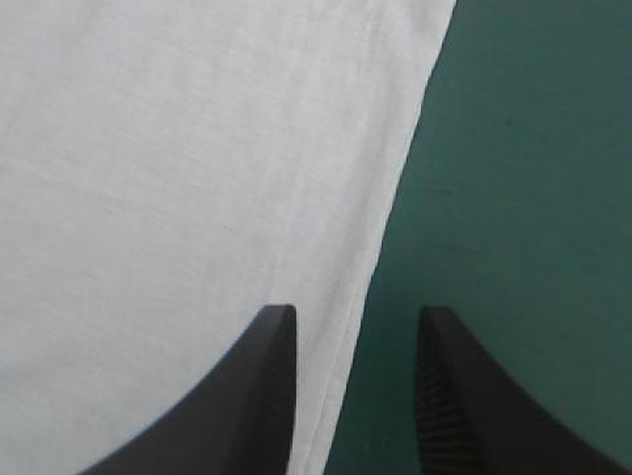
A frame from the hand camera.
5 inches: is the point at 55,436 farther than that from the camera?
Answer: Yes
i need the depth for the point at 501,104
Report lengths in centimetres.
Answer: 25 centimetres
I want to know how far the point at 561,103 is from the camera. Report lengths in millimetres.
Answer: 251 millimetres
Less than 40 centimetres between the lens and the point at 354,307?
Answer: Yes
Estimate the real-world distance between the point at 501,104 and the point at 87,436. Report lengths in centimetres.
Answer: 20 centimetres
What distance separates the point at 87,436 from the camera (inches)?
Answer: 10 inches
